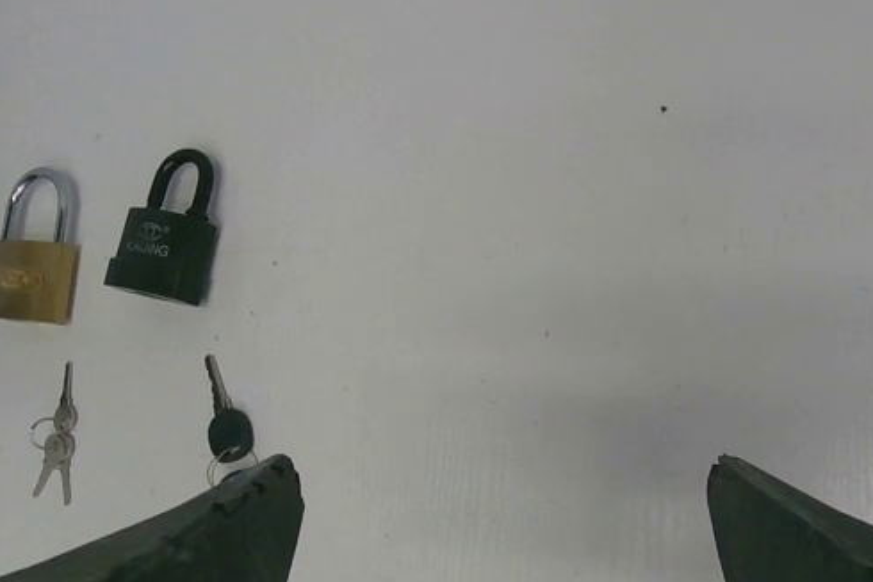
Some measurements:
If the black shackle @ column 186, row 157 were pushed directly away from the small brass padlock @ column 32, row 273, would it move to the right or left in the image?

Right

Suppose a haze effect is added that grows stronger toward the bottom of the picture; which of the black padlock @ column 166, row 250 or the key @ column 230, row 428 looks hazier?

The key

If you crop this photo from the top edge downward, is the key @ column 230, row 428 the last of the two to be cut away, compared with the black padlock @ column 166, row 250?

Yes

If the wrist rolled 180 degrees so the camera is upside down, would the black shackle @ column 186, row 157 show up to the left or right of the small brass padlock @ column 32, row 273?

Left

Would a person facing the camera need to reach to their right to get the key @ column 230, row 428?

Yes

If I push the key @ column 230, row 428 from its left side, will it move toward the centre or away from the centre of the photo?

Toward the centre

